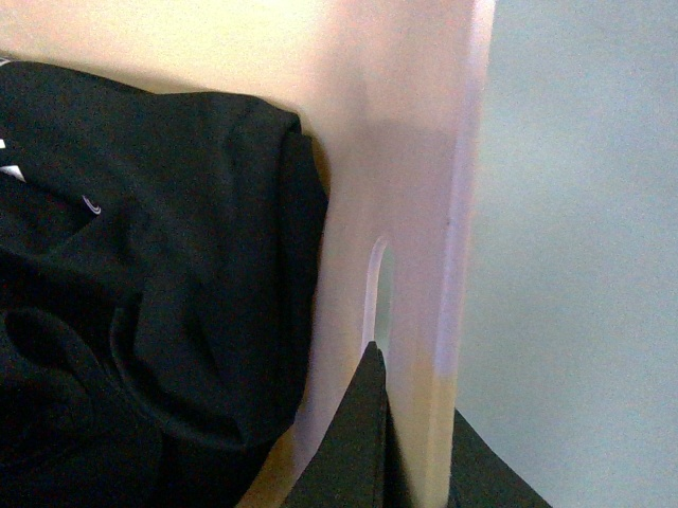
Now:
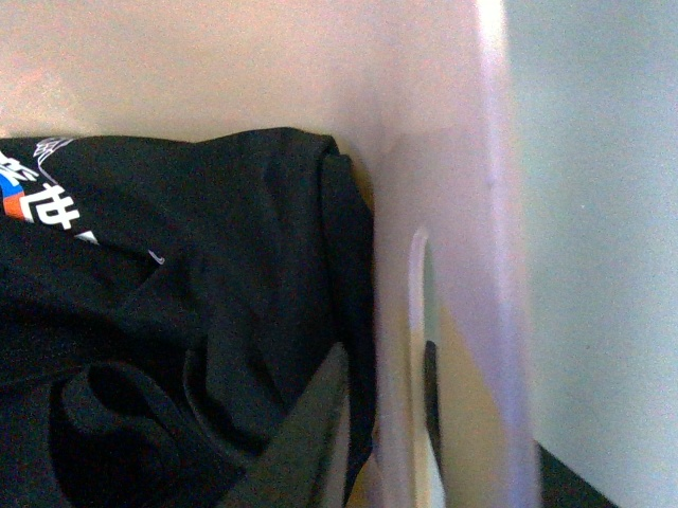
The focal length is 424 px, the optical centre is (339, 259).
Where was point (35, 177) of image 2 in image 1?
out of view
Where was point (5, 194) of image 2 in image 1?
out of view
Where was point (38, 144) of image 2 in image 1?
out of view
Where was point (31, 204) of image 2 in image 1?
out of view
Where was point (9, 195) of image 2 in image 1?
out of view
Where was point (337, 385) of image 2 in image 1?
on the gripper
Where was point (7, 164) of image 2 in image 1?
out of view
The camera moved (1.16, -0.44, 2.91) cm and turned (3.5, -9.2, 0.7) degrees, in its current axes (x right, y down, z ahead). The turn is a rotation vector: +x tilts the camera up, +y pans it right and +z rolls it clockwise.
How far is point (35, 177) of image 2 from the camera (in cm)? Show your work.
In image 1: out of view, so can't triangulate
Estimated depth ≈ 21.7 cm
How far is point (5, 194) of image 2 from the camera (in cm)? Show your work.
In image 1: out of view, so can't triangulate
Estimated depth ≈ 21.6 cm
